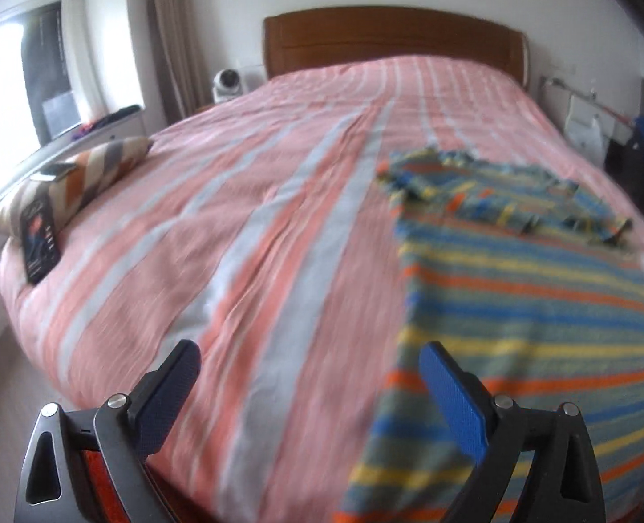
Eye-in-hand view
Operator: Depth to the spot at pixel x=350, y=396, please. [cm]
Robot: ~14.4 centimeters.
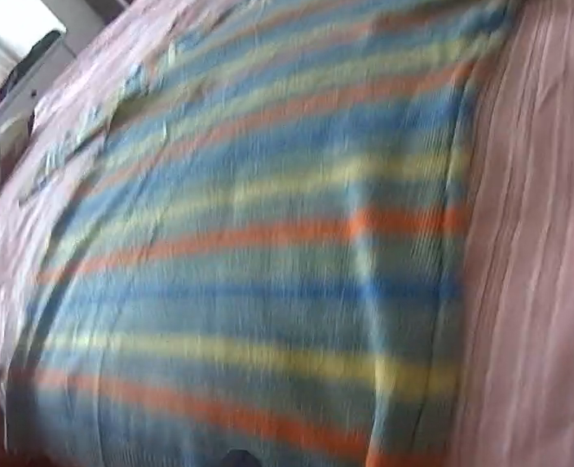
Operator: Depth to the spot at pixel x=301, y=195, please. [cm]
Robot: ~23.1 centimeters.
